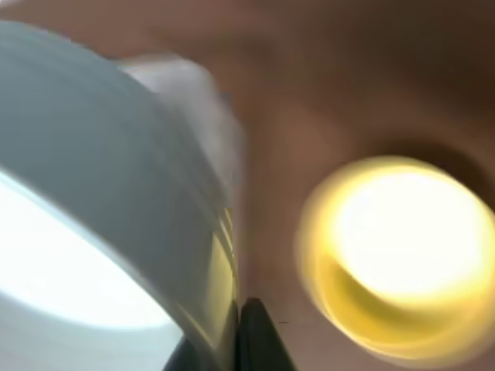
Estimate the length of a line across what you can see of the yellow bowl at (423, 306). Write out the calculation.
Actual size ≈ 13.2 cm
Opposite edges: (348, 335), (465, 189)
Size in the image = √((465 − 348)² + (335 − 189)²) = 187 px
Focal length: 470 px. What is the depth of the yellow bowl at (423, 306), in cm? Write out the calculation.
Depth = focal length × actual size ÷ size in the image = 470 × 13.2 ÷ 187 = 33.2 cm
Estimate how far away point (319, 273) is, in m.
0.348
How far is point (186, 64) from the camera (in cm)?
45.9
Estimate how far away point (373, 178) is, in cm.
35.4
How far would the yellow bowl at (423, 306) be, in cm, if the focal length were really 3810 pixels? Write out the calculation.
Depth = focal length × actual size ÷ size in the image = 3810 × 13.2 ÷ 187 = 268.9 cm
